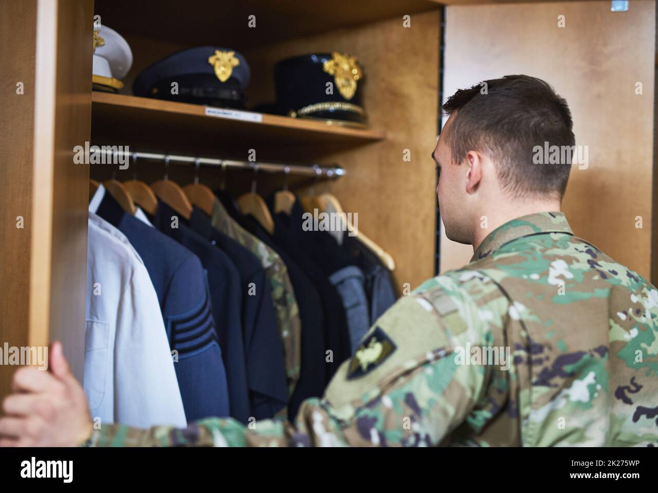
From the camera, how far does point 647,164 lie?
1.68m

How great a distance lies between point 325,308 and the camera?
1.78 metres

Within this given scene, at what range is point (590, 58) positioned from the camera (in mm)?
1707

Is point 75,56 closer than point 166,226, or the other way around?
point 75,56

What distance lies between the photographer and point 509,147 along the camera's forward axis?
3.47 ft

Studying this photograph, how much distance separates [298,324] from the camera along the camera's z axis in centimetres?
171

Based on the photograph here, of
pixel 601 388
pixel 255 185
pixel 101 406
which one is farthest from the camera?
pixel 255 185

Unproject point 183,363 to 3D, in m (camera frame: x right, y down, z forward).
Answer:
(-0.30, 0.24, 1.43)

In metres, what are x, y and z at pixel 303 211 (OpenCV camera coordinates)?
(-0.07, -0.10, 1.93)

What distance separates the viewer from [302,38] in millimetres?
2137

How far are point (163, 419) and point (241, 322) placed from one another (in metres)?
0.35

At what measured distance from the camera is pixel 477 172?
1.07 metres

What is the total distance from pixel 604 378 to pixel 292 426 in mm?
419

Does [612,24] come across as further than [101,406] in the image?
Yes

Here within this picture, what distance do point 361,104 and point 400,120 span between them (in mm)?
162

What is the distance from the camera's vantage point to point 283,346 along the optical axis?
1698 millimetres

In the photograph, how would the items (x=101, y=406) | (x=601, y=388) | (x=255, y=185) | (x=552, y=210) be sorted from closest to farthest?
(x=601, y=388)
(x=552, y=210)
(x=101, y=406)
(x=255, y=185)

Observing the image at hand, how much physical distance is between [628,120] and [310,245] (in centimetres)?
88

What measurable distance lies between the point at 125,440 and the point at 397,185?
1.31 m

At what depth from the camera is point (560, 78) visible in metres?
1.72

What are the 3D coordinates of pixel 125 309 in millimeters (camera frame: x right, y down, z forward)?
(-404, 125, 1366)

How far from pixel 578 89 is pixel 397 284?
70cm
